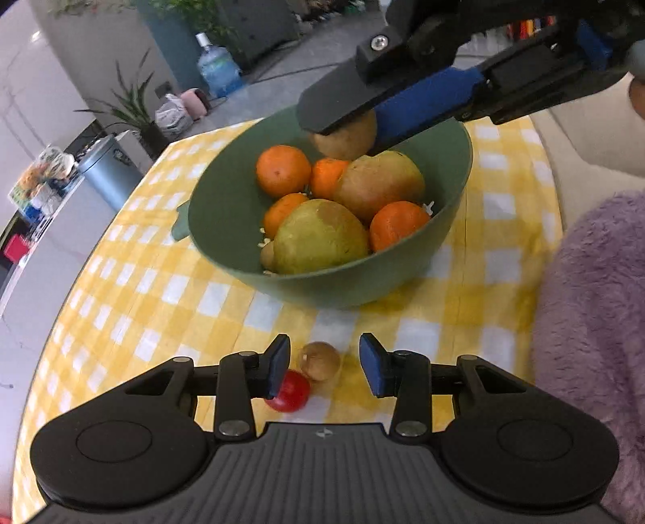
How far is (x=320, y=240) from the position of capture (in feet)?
0.525

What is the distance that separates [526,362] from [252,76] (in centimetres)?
267.4

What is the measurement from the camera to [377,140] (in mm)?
108

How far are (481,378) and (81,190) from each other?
1.706 metres

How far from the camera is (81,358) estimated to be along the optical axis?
0.242 m

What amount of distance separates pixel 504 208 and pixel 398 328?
0.123m

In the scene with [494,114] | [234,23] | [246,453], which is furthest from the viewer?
[234,23]

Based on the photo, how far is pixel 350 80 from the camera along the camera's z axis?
8.1 centimetres

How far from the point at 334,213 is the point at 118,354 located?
238mm

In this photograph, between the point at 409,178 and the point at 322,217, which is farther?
the point at 409,178

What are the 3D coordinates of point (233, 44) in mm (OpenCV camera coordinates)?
(-769, -1905, 1935)

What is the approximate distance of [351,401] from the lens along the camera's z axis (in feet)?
0.511

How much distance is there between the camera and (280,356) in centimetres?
11.6

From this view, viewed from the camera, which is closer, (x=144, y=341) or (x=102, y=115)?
(x=144, y=341)

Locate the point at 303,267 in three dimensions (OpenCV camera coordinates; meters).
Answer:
(-0.011, -0.001, 0.163)

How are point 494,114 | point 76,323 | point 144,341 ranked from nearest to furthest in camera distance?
point 494,114 < point 144,341 < point 76,323

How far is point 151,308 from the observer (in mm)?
248

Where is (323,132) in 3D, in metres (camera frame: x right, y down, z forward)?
(0.000, -0.045, 0.091)

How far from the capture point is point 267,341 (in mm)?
193

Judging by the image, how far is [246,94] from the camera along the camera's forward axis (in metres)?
1.830

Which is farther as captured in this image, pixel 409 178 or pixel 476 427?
pixel 409 178

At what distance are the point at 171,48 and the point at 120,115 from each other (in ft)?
2.746

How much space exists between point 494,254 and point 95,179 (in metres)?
1.559
